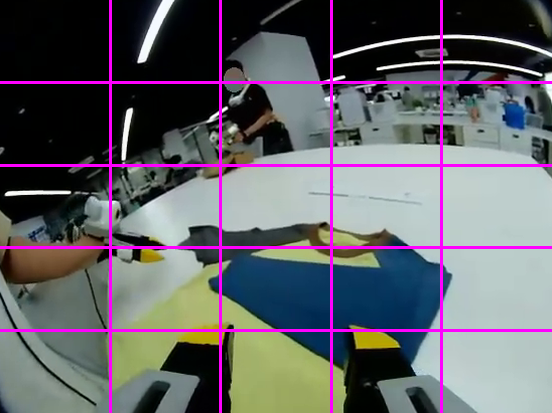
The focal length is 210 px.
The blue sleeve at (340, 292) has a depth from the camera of 21.8 cm.
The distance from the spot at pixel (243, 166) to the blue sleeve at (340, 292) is 124.6 cm.
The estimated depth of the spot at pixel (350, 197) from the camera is 45.7 cm.
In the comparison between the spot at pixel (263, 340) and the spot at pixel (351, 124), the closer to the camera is the spot at pixel (263, 340).
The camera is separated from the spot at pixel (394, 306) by 17.2 cm.
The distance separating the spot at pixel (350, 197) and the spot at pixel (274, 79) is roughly 283.4 cm.
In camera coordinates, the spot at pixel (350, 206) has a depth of 41.8 cm.
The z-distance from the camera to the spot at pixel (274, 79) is 264.0 cm.
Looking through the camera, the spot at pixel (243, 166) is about 137.6 cm away.
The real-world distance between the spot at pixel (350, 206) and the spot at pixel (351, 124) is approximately 220.1 cm.
